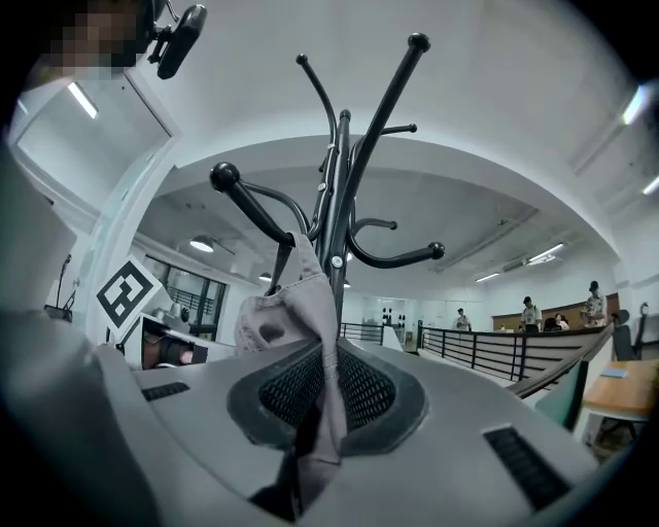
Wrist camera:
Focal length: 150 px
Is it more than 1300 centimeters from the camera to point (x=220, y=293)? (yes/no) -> no
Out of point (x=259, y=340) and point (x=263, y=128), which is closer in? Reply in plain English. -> It looks like point (x=259, y=340) is nearer.
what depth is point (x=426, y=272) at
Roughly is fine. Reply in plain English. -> Looks like 522 centimeters.
